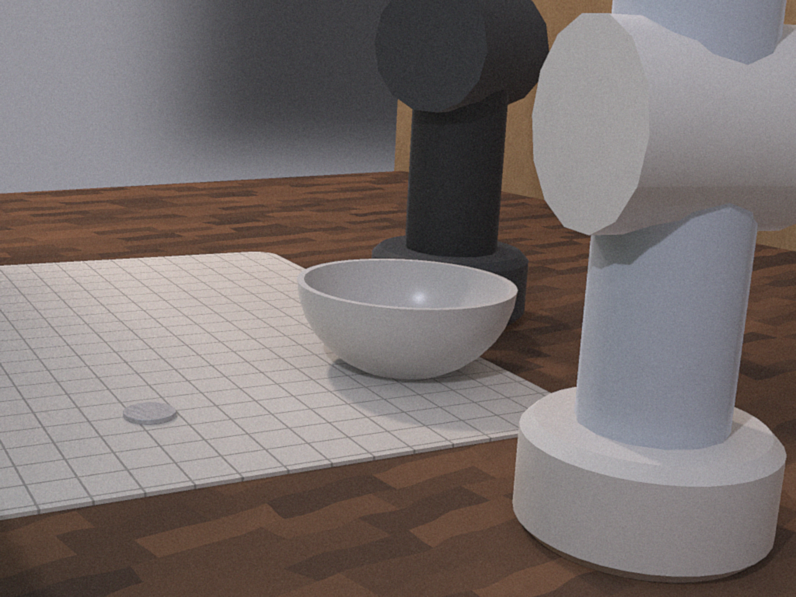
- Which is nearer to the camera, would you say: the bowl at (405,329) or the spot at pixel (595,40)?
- The spot at pixel (595,40)
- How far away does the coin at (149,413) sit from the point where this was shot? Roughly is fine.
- 42 cm
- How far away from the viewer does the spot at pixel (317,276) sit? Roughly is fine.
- 51 cm
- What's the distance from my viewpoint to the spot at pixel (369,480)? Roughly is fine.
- 38 cm
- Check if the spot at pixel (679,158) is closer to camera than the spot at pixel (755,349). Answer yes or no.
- Yes
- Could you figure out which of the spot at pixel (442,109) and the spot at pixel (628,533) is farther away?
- The spot at pixel (442,109)
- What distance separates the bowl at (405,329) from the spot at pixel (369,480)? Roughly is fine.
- 9 cm
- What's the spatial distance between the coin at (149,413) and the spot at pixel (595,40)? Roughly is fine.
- 22 cm
